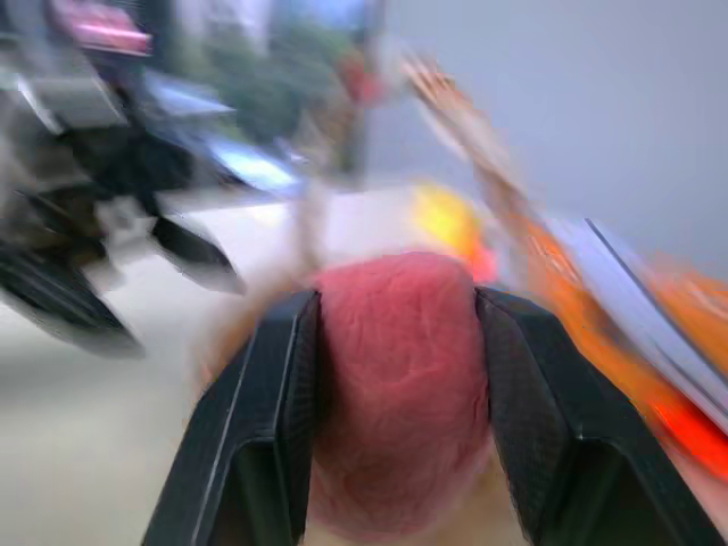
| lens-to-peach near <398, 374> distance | 0.081 m. |
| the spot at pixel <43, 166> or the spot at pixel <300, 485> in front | The spot at pixel <300, 485>. |
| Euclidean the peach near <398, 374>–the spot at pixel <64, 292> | 0.173 m. |
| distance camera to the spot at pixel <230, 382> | 0.065 m. |
